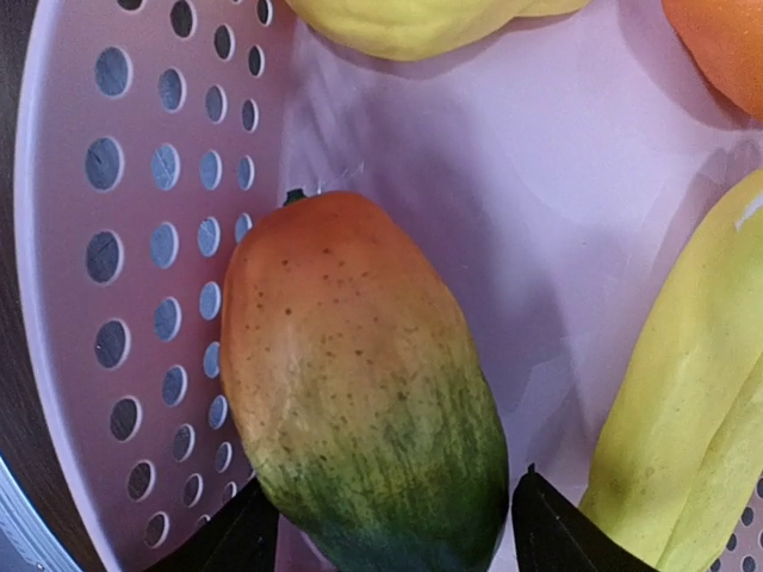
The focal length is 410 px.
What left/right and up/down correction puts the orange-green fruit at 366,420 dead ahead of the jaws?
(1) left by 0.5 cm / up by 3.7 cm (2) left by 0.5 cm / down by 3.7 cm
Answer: (1) left by 0.5 cm / up by 3.7 cm
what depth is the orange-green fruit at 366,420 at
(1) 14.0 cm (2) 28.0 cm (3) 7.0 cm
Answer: (3) 7.0 cm
